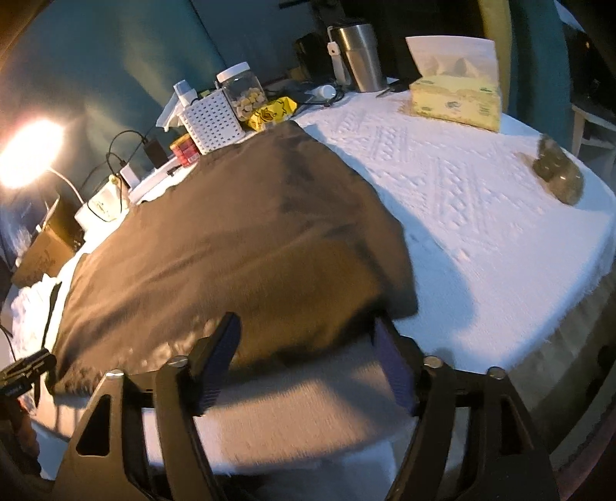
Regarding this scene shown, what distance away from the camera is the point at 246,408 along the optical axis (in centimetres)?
11.2

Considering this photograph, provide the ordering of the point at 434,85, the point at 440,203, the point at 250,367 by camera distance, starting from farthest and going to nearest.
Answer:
1. the point at 434,85
2. the point at 440,203
3. the point at 250,367

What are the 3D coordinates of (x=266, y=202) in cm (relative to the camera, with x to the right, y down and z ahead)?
(-3.5, -4.5, 21.3)

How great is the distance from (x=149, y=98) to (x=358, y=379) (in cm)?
61.1

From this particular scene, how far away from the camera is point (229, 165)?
30.7 centimetres

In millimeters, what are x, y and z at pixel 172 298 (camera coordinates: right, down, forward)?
(-117, 41, 184)

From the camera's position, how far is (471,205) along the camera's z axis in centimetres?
14.7

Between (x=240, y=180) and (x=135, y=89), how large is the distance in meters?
0.407

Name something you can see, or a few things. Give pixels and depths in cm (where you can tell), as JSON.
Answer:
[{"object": "tissue box", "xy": [454, 100], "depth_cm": 20.2}, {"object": "lamp", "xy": [27, 154]}]

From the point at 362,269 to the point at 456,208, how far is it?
0.096m

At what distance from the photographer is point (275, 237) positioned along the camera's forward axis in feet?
0.581

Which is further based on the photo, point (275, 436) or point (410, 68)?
point (410, 68)

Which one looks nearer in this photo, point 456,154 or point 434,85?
point 456,154

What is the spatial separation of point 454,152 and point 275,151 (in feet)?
0.674

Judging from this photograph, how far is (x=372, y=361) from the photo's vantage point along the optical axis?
0.110 m

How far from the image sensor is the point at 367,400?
0.322 ft

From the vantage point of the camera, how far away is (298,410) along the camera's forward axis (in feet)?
0.343

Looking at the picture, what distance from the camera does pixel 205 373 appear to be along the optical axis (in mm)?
72
